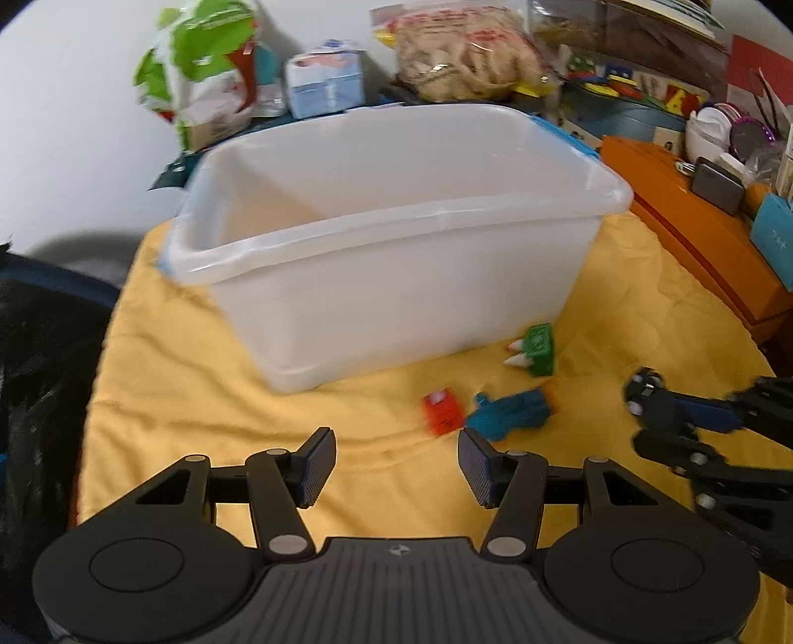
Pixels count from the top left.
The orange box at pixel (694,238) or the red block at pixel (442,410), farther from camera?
The orange box is more distant.
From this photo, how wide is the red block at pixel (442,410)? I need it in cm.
Just about 2.5 centimetres.
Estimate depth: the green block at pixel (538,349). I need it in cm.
Around 25.3 centimetres.
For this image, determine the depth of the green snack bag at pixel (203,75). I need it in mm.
Maybe 353 millimetres.
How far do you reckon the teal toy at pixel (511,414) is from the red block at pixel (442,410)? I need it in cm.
Looks like 4.5 centimetres.
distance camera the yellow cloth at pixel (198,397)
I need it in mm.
The depth is 257 millimetres.
